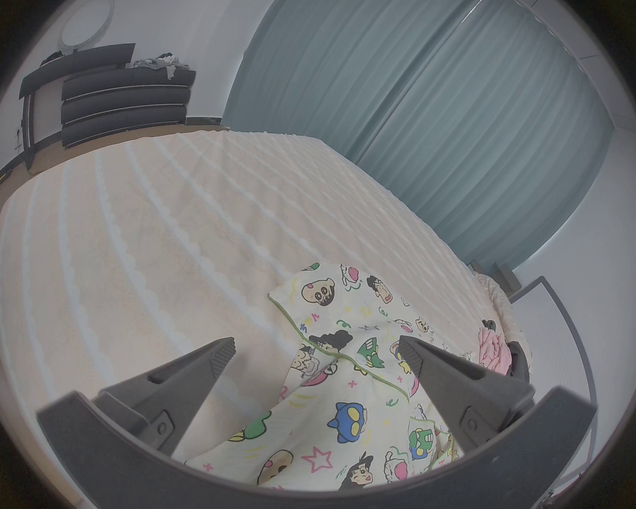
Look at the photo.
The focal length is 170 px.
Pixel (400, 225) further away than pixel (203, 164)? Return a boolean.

True

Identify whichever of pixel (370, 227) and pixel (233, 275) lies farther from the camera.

I'd go with pixel (370, 227).

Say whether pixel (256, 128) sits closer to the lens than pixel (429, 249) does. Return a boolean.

False

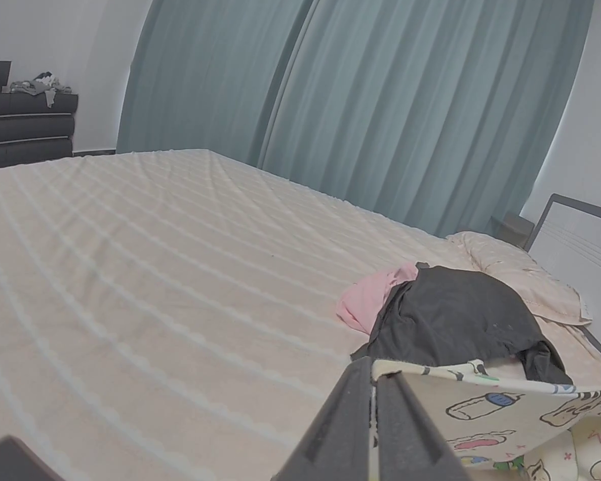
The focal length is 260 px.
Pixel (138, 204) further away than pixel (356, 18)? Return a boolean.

False

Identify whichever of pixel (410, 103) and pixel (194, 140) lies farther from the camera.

I'd go with pixel (194, 140).

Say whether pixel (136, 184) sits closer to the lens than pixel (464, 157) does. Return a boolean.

True

